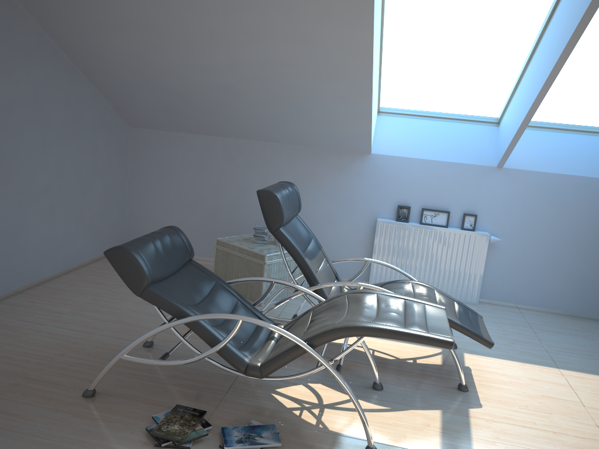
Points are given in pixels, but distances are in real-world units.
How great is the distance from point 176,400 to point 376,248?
313cm

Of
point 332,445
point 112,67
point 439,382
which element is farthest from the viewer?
point 112,67

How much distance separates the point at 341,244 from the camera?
19.5 feet

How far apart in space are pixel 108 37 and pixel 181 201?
2222mm

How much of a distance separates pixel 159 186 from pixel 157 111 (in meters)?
0.97

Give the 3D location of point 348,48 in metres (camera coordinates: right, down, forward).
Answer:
(0.38, -1.37, 4.05)

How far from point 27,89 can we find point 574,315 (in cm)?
583

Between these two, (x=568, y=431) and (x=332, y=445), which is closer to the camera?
(x=332, y=445)

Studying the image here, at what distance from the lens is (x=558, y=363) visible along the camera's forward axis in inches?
171

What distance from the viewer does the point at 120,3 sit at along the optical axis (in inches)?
158

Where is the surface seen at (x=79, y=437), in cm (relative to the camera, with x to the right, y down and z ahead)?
(-117, 113, 275)

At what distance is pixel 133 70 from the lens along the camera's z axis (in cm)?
494

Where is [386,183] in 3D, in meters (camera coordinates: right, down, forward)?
(0.96, -0.45, 5.75)

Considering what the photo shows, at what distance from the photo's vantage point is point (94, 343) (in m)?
3.84

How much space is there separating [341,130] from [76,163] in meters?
2.72

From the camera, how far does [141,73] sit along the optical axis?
4.96 metres

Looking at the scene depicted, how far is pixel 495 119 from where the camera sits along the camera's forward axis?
5.67 meters

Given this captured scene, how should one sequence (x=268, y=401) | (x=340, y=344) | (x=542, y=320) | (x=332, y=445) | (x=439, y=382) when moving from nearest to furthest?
(x=332, y=445) < (x=268, y=401) < (x=439, y=382) < (x=340, y=344) < (x=542, y=320)

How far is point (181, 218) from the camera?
6.28 m

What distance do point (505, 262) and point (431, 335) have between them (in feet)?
10.7

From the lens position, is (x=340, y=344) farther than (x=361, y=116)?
No

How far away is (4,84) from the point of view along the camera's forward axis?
419cm

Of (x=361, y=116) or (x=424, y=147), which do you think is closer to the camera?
(x=361, y=116)
